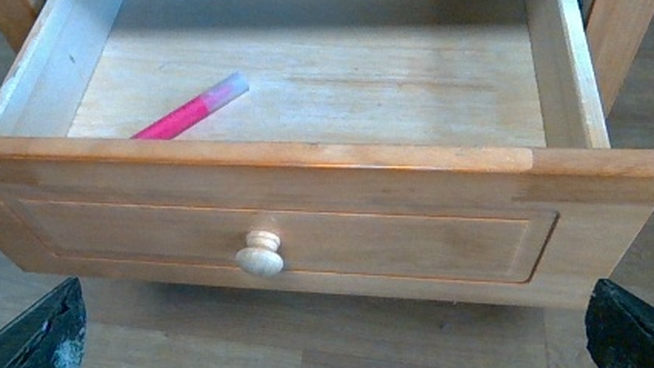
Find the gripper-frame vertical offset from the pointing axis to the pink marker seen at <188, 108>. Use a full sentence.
The up/down offset of the pink marker seen at <188, 108> from the tool axis, in gripper coordinates, is 0.119 metres down.
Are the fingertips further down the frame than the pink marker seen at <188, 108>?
Yes.
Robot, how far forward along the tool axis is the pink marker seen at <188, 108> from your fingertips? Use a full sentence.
The forward offset of the pink marker seen at <188, 108> from the gripper's fingertips along the tool axis is 0.318 metres.
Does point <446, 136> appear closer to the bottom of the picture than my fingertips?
No.
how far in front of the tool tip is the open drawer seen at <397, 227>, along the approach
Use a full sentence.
Measured along the approach axis, the fingertips are short of the open drawer seen at <397, 227> by 0.173 metres.
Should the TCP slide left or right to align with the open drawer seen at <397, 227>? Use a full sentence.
From the hand's current position, the open drawer seen at <397, 227> is to the right.
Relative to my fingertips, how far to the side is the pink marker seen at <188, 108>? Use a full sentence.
The left/right displacement of the pink marker seen at <188, 108> relative to the tool tip is 0.070 metres to the left.
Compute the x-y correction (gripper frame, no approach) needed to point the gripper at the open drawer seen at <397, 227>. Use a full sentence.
The in-plane displacement from the gripper axis to the open drawer seen at <397, 227> amounts to 0.053 metres to the right and 0.115 metres down.
